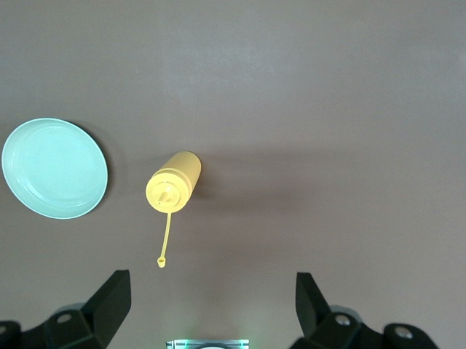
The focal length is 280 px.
### Give the depth of the plate at [54, 166] relative to the camera. Reply in plain English.
From the lens, the plate at [54, 166] is about 0.55m away.

### Is the plate at [54, 166]'s width bigger than 0.08m?
Yes

### What distance is the yellow squeeze bottle at [170, 187] from the camera at? Reply in plain English.
The image puts the yellow squeeze bottle at [170, 187] at a depth of 0.39m.

